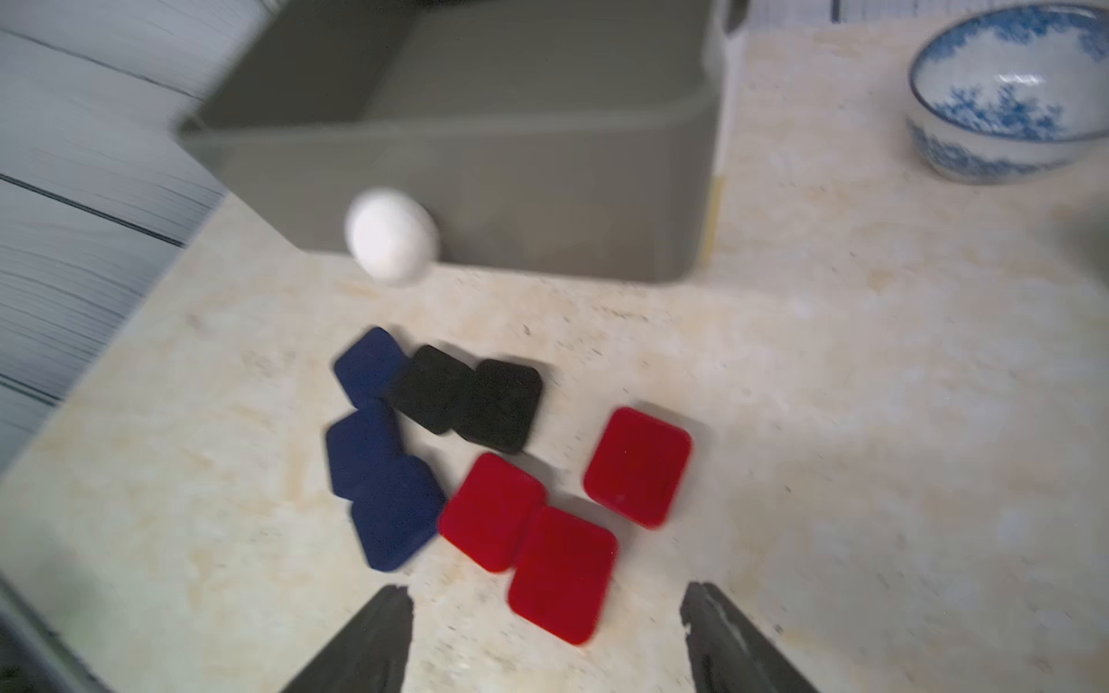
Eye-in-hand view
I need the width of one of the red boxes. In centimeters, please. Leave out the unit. 5.0
